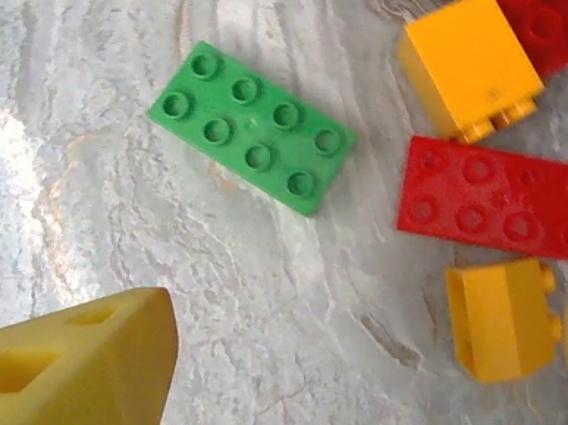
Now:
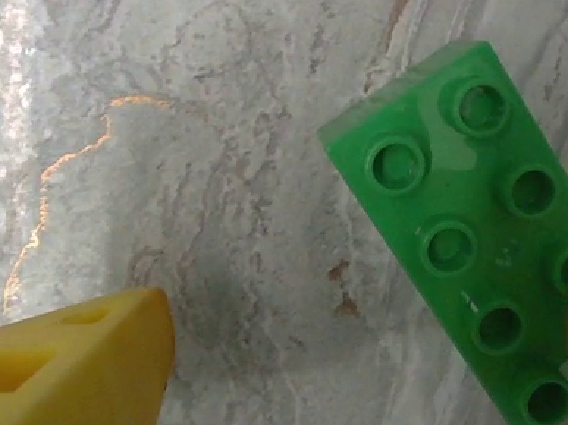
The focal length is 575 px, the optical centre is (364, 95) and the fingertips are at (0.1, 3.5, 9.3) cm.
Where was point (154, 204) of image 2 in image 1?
[107, 182]
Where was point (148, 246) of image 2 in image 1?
[113, 204]
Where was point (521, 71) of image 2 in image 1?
[250, 32]
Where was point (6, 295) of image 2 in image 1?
[56, 262]
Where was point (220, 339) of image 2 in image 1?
[170, 233]
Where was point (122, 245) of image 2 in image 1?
[100, 210]
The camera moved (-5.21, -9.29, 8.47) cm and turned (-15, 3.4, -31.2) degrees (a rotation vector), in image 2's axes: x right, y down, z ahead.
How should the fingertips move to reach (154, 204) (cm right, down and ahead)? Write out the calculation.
Same point in image 1: (107, 182)
Lens distortion: small
With the camera's turn undone = (107, 182) rotated by (15, -3.4, 31.2) degrees = (92, -126)
Parallax in y = -126 - 204 = -330 px
Pixels from centre = -126 - 95 = -221 px
Depth = (focal length * move down - pixels from centre * move ahead) / parallax = (575 * (-9.29) - (-221) * 8.47) / (-330) = (-5341.75 - (-1871.87)) / (-330) = -3469.88 / (-330) = 10.5 cm
Right of the camera = (x - centre x) * depth / focal length = (154 - 364) * 10.5 / 575 = -3.8 cm
Down from the camera = (y - centre y) * depth / focal length = (204 - 95) * 10.5 / 575 = 2.0 cm
From the fingertips = (right, down, depth) - fingertips = (-3.8, 2.0, 10.5) - (0.1, 3.5, 9.3) = (-3.9, -1.5, 1.2) cm
Would closing now pinch that exact spot? no
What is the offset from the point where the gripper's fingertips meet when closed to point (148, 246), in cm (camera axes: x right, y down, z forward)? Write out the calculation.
Same point in image 1: (113, 204)
Lens distortion: small
With the camera's turn undone = (113, 204) rotated by (15, -3.4, 31.2) degrees = (88, -101)
Parallax in y = -101 - 246 = -347 px
Pixels from centre = -101 - 95 = -196 px
Depth = (focal length * move down - pixels from centre * move ahead) / parallax = (575 * (-9.29) - (-196) * 8.47) / (-347) = (-5341.75 - (-1660.12)) / (-347) = -3681.63 / (-347) = 10.6 cm
Right of the camera = (x - centre x) * depth / focal length = (148 - 364) * 10.6 / 575 = -4.0 cm
Down from the camera = (y - centre y) * depth / focal length = (246 - 95) * 10.6 / 575 = 2.8 cm
From the fingertips = (right, down, depth) - fingertips = (-4.0, 2.8, 10.6) - (0.1, 3.5, 9.3) = (-4.1, -0.7, 1.3) cm
Would closing now pinch that exact spot? maybe
